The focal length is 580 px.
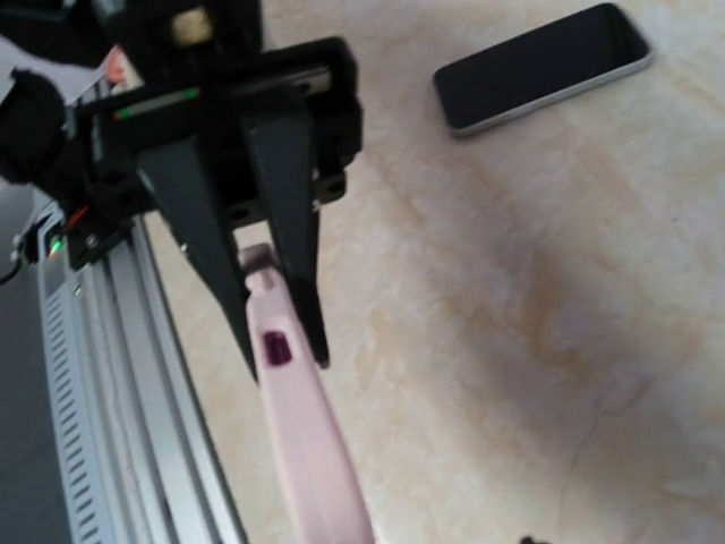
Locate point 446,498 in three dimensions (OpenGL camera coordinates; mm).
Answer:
(45, -112, -275)

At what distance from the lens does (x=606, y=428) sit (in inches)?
10.16

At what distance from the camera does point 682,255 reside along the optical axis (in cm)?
28.0

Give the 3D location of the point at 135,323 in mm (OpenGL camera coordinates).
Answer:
(-172, -40, -432)

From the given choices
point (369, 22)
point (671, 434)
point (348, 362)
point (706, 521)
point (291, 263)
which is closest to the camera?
point (291, 263)

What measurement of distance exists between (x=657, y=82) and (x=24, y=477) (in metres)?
0.543

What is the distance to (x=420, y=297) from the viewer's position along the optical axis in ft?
1.106

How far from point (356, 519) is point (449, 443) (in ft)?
0.710

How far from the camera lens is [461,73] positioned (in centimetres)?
39.9

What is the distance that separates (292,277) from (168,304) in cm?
29.3

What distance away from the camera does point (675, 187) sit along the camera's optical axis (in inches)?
11.76

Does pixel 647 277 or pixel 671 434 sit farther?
pixel 647 277

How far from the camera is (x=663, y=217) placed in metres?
0.294

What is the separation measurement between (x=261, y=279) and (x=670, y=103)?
0.294 meters

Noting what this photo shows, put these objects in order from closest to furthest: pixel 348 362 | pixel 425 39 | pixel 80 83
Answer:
pixel 348 362 → pixel 425 39 → pixel 80 83

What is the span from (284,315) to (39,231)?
544mm

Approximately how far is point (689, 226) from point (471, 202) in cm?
12.9

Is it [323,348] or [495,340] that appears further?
[495,340]

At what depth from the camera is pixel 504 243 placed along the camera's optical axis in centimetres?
33.0

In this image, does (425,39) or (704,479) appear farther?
(425,39)

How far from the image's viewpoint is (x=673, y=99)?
1.065 ft

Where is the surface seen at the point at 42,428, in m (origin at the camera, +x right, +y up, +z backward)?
(-0.253, -0.126, -0.422)

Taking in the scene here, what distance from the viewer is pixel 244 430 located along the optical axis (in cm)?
34.5
